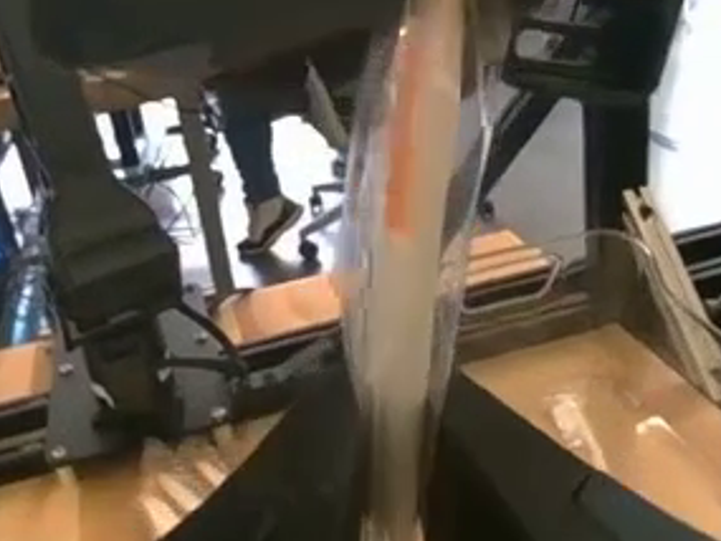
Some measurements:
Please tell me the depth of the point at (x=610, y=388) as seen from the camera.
56.0 cm
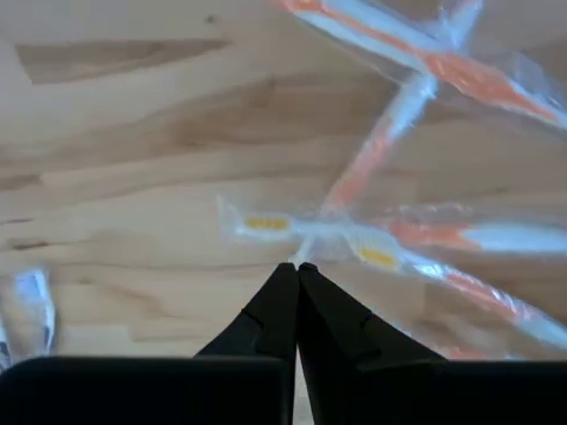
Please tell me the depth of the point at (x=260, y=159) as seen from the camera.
19.7 cm
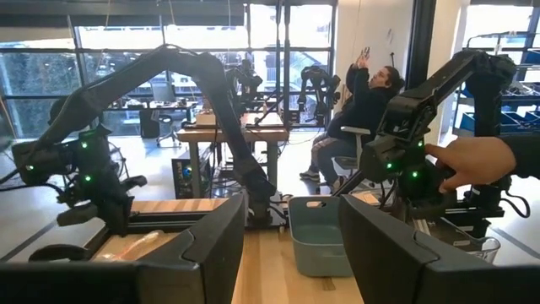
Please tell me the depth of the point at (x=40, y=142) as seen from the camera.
46.4 cm
